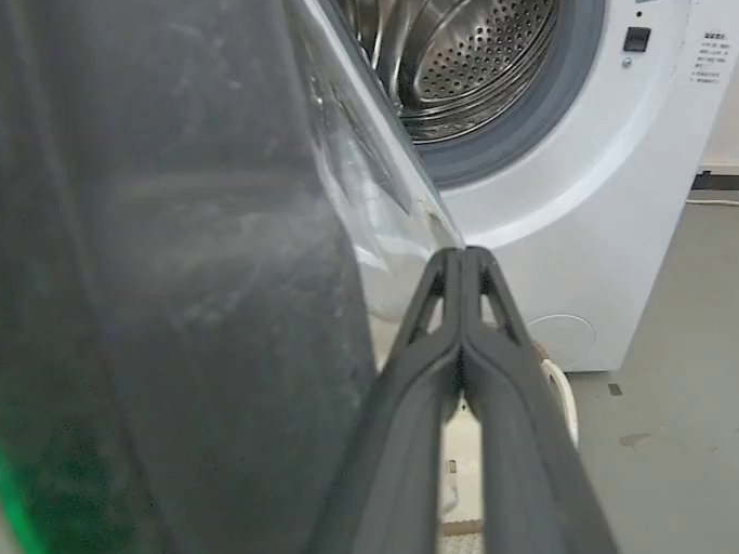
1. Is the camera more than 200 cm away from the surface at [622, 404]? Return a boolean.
False
